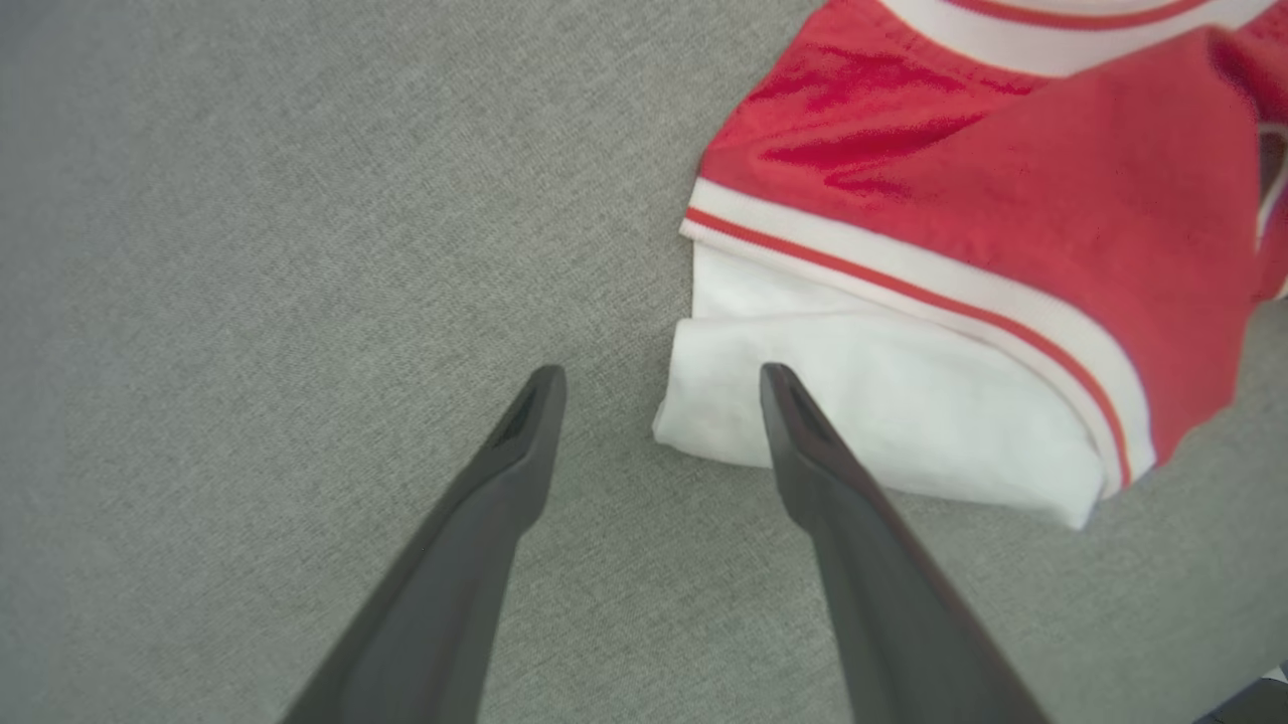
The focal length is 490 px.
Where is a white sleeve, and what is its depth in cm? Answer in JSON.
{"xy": [905, 442], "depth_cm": 12.0}
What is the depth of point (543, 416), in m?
0.088
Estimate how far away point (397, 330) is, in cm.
15.2
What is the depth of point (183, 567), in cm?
16.6
